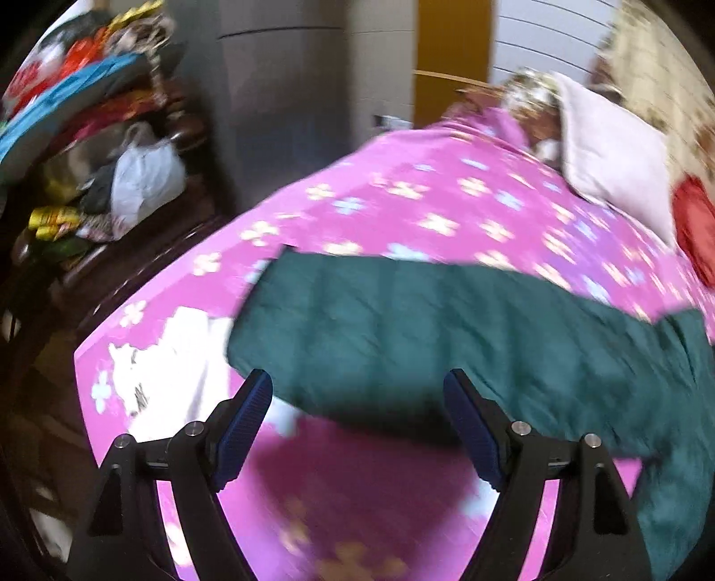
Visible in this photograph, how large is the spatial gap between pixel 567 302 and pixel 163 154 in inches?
37.67

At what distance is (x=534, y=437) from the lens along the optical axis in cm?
6.2

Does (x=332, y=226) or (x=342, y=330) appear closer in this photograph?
(x=342, y=330)

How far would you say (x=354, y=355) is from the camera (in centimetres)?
17.4

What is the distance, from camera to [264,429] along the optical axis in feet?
0.539

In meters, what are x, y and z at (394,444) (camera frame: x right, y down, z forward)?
(0.024, 0.093, 0.159)

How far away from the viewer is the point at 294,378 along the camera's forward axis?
0.170 m

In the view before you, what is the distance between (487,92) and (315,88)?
0.634m

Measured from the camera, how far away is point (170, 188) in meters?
0.649

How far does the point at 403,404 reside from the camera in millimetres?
156

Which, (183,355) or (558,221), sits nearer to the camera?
(183,355)

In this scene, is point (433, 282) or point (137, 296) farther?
point (137, 296)

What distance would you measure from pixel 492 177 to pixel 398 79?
3.395 ft

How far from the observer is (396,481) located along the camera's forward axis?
0.143 meters

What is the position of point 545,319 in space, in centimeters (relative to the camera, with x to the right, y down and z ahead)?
(12.3, 1.3, 14.9)

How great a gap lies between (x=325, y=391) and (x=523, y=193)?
0.414 meters

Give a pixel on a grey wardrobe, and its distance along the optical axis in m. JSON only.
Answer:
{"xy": [277, 89], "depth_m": 0.705}

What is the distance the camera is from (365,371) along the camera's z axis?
169mm
